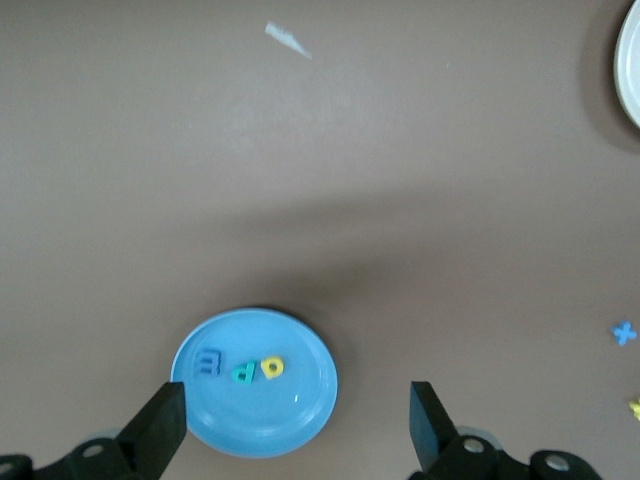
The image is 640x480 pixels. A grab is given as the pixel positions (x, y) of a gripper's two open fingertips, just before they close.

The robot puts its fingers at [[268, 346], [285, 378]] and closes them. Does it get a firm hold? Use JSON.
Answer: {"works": true}

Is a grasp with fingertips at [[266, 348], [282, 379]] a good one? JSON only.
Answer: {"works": true}

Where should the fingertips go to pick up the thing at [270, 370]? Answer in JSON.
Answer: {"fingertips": [[265, 346], [282, 382]]}

